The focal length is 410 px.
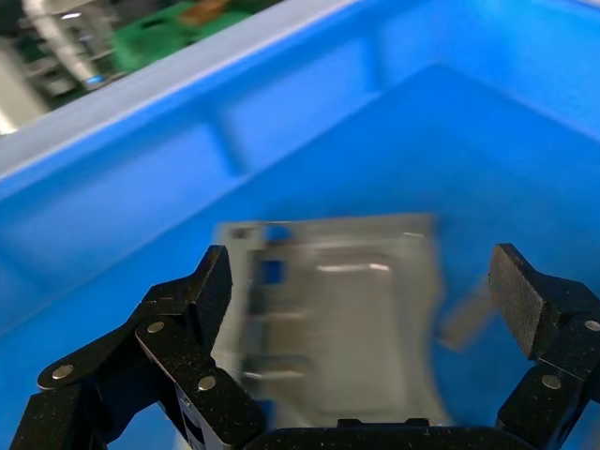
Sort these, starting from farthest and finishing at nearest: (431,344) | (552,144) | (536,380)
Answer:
(552,144) → (431,344) → (536,380)

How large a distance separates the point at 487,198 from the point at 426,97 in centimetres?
9.9

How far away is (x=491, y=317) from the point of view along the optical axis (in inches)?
7.63

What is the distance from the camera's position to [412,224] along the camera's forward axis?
23.0cm

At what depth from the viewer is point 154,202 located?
246mm

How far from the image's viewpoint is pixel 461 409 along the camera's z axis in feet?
0.565

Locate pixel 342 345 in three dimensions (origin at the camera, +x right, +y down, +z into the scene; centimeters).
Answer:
(2.1, 5.9, 19.8)

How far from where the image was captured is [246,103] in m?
0.245

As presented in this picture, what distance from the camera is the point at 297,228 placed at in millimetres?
241

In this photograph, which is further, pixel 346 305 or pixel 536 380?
pixel 346 305

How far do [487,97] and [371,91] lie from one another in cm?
8.2

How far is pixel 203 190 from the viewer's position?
260mm

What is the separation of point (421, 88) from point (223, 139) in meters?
0.154

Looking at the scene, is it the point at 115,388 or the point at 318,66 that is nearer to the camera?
the point at 115,388

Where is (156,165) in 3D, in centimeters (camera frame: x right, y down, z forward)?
(-8.0, -3.3, 23.4)

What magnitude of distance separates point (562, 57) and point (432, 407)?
216mm

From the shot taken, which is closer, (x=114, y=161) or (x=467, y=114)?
(x=114, y=161)

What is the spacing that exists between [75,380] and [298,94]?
211 mm

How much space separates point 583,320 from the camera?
0.101 metres

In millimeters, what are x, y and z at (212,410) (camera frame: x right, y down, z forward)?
(-17, 37, 82)

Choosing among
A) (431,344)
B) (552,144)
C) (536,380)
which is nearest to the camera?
(536,380)

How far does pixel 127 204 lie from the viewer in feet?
0.778

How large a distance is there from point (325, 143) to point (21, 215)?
179 millimetres
